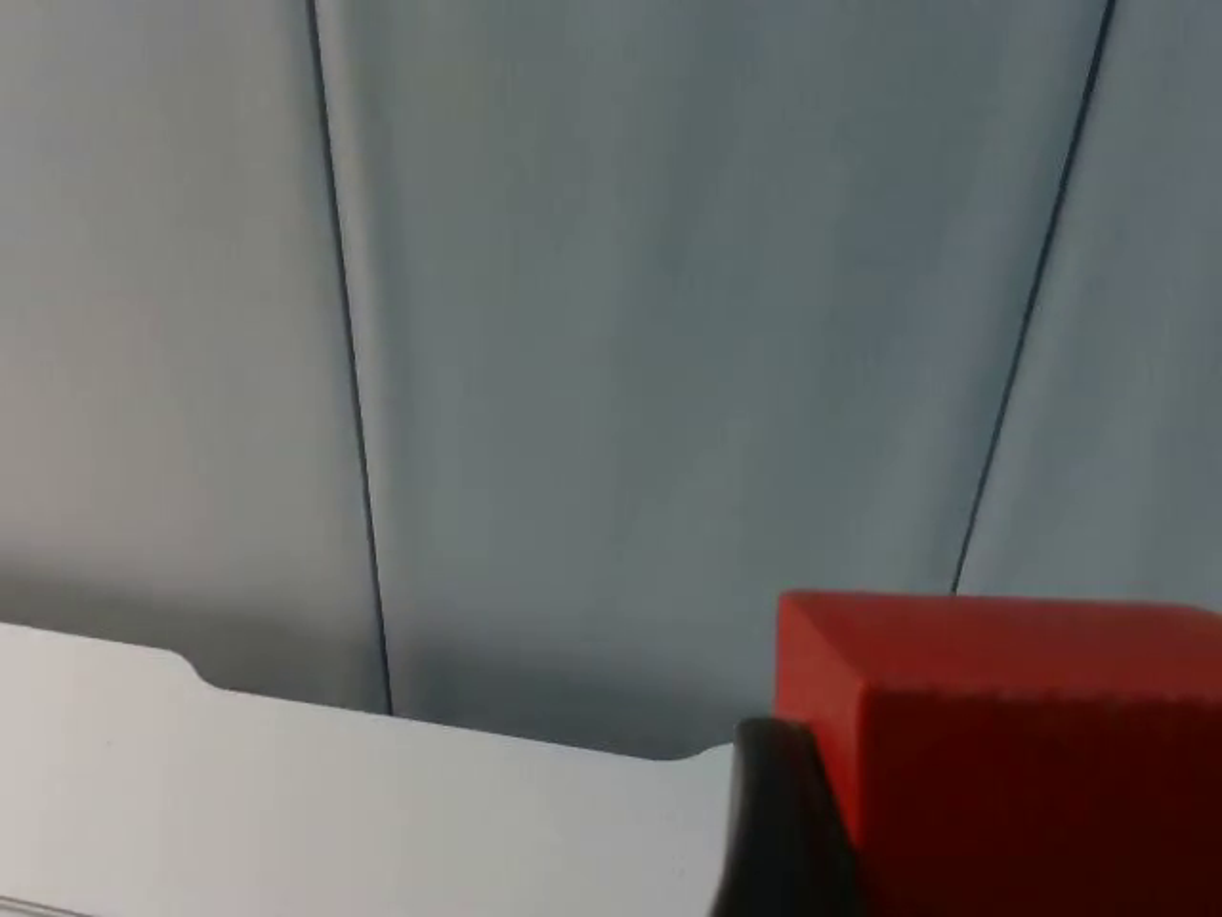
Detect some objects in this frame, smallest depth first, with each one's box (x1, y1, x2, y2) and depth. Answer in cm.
grey curtain: [962, 0, 1222, 608]; 68.9 cm
grey curtain: [319, 0, 1104, 753]; 69.3 cm
grey curtain: [0, 0, 384, 709]; 84.6 cm

